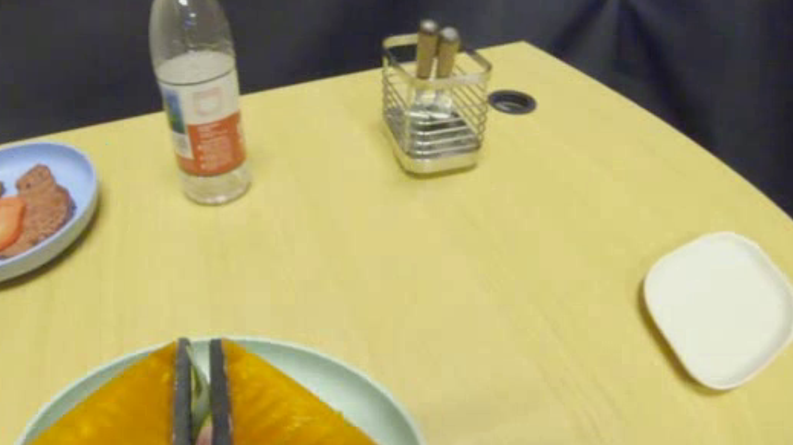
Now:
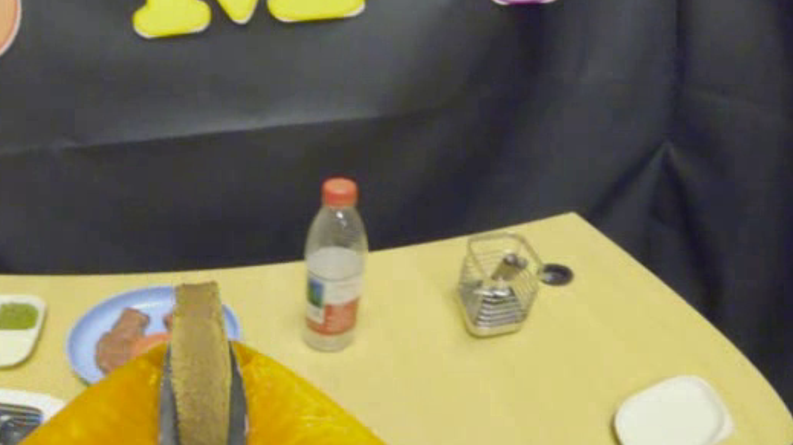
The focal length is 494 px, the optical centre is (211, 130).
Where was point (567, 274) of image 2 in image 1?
[528, 102]
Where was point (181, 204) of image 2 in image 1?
[52, 64]
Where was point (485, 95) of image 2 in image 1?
out of view
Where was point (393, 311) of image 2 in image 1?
[297, 146]
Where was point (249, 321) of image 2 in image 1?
[118, 176]
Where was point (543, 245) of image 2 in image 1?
[493, 72]
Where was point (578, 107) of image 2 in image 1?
out of view
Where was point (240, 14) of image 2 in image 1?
out of view
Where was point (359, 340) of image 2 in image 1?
[255, 187]
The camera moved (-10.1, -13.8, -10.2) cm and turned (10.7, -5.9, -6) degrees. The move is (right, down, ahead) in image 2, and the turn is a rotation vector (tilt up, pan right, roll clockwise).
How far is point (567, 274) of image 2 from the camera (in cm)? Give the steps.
In image 1: (528, 102)
Lens distortion: too large to triangulate
Depth by eye ≈ 51.8 cm
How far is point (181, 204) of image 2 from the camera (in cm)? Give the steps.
In image 1: (52, 64)
Lens distortion: too large to triangulate
Depth by eye ≈ 80.7 cm
